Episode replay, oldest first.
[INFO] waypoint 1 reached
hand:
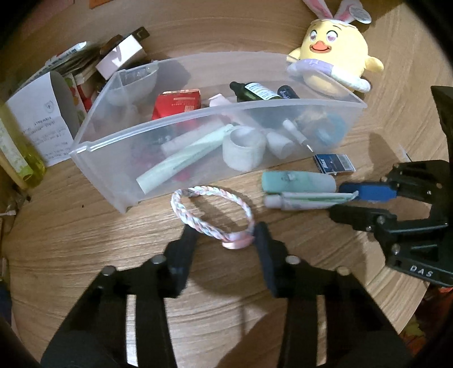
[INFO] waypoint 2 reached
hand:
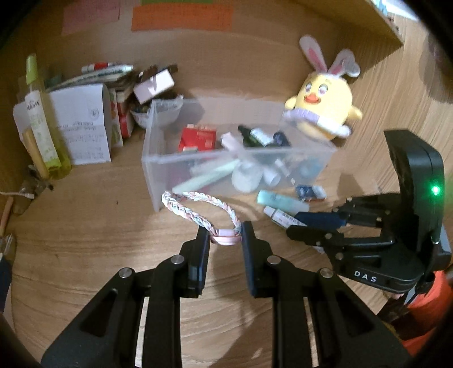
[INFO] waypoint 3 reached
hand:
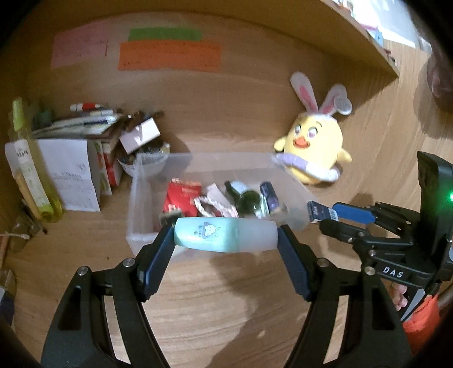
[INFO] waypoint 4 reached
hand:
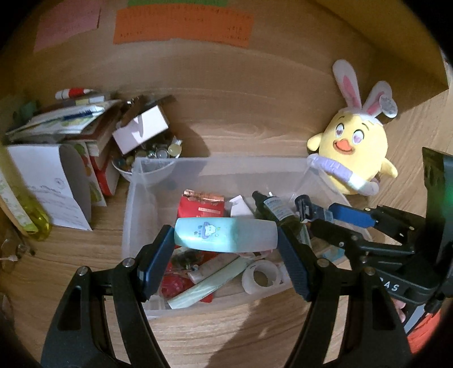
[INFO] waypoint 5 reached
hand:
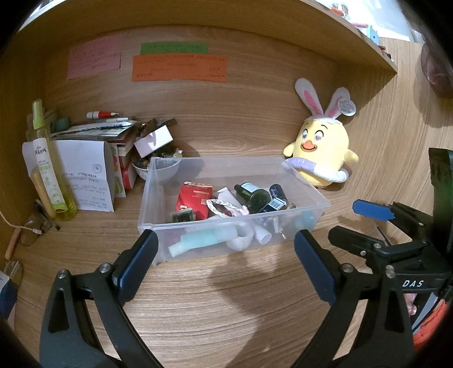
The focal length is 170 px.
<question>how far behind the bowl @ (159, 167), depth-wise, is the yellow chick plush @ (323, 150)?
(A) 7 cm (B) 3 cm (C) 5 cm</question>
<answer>(C)</answer>
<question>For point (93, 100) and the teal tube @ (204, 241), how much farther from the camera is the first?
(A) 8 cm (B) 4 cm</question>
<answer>(A)</answer>
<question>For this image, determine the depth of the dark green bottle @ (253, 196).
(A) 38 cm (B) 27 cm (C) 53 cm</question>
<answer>(B)</answer>
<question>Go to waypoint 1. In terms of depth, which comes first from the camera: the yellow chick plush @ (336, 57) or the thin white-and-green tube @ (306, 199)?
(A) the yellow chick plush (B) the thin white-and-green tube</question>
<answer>(B)</answer>
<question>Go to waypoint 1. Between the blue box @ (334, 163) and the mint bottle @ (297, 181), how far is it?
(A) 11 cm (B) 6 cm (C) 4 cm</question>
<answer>(B)</answer>
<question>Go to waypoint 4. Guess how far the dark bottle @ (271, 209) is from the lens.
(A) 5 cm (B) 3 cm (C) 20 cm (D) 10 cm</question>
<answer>(C)</answer>
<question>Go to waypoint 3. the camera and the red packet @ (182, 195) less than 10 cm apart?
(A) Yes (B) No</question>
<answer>(B)</answer>
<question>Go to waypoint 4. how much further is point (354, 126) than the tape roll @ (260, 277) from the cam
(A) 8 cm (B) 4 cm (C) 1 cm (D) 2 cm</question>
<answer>(A)</answer>
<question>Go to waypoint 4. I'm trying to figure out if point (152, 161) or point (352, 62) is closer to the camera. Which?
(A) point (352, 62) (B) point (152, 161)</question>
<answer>(B)</answer>
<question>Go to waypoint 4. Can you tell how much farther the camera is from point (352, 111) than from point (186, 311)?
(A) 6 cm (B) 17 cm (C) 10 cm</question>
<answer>(B)</answer>
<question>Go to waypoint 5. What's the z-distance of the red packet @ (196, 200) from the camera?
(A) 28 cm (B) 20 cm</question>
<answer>(A)</answer>
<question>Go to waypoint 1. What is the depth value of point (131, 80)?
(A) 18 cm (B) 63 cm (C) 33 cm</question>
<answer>(A)</answer>
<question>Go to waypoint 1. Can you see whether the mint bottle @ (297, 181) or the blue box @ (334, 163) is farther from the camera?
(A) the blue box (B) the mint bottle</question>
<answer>(A)</answer>
